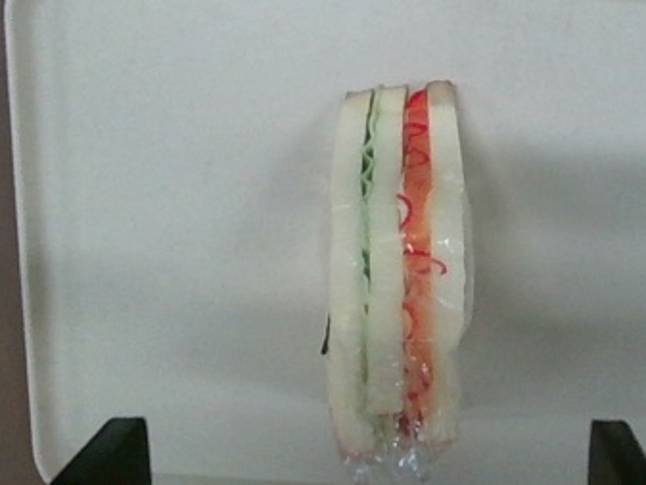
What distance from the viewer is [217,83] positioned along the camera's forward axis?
32.0 centimetres

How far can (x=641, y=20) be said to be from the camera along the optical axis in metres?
0.28

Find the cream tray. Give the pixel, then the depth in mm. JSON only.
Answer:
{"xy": [160, 161], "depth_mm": 335}

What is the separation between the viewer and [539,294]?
1.066 feet

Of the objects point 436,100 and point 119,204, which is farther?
point 119,204

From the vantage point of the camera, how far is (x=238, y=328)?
353mm

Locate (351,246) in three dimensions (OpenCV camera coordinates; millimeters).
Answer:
(11, 1, 272)

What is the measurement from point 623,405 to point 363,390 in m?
0.15

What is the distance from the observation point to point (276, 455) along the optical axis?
1.213ft

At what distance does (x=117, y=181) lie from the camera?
13.40 inches

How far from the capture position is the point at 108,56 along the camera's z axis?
324 mm

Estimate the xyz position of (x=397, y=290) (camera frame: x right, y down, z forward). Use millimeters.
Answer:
(27, 16, 260)

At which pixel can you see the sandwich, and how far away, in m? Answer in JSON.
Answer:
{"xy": [397, 284], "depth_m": 0.261}

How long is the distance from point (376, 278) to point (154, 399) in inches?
6.17

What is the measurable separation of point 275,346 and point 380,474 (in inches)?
3.21

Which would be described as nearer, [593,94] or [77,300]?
[593,94]

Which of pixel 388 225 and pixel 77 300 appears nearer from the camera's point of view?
pixel 388 225

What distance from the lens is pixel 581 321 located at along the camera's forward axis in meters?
0.33

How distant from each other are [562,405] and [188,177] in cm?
19.9
